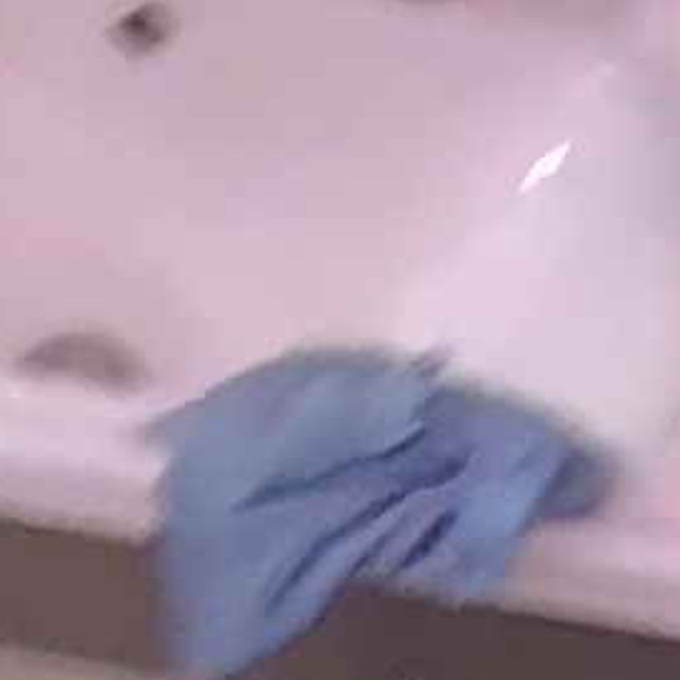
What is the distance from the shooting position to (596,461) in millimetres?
540

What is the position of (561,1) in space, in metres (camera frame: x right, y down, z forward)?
(0.102, -0.157, 0.772)

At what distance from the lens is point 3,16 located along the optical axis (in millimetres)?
761

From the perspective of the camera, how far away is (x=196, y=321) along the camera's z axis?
79.2 cm

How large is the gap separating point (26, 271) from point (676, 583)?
1.340 feet

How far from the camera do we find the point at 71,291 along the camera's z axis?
0.799 m

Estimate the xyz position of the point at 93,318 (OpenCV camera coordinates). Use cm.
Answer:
(-12.5, -1.1, 80.0)

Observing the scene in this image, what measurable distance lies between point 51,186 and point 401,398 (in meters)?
0.353

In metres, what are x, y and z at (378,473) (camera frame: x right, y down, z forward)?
(0.012, 0.041, 0.480)

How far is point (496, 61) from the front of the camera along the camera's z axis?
71.3cm

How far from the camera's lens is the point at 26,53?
0.768 m

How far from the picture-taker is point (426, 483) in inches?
18.88

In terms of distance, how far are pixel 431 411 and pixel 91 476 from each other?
4.39 inches

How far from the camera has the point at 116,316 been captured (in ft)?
2.618

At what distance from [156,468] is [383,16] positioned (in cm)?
30.2

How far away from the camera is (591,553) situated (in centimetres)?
51.0
